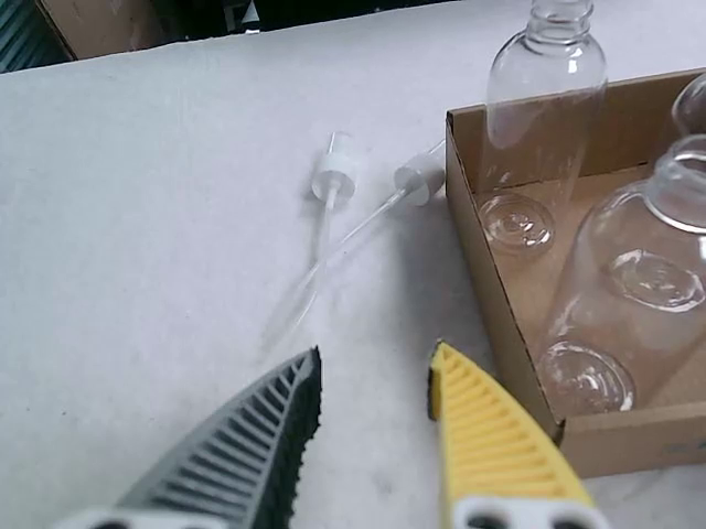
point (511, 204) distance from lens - 22.7 centimeters
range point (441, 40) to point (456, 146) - 13.8 centimeters
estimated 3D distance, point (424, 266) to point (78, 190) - 19.4 centimeters
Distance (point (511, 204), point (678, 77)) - 8.9 centimeters
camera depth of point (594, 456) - 15.3 centimeters
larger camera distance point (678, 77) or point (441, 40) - point (441, 40)
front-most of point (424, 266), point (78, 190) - point (424, 266)
